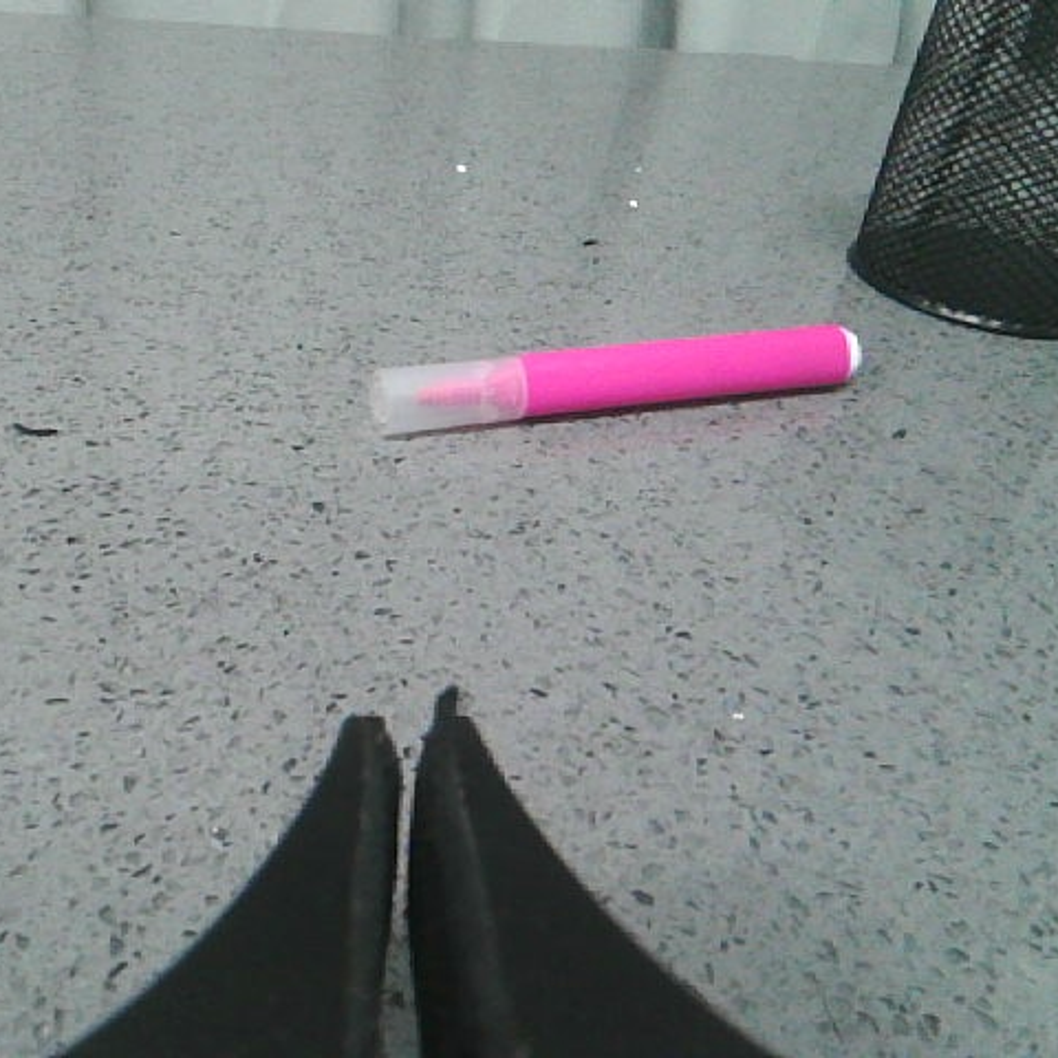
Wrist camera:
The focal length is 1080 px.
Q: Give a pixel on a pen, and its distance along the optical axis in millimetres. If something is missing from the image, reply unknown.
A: (618, 378), 261 mm
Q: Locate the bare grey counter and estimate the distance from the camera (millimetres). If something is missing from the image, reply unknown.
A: (102, 554), 209 mm
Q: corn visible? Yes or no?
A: no
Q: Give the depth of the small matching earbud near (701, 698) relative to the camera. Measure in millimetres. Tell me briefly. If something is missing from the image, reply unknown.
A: unknown
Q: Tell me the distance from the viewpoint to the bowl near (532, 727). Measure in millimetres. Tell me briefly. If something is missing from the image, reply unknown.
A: unknown
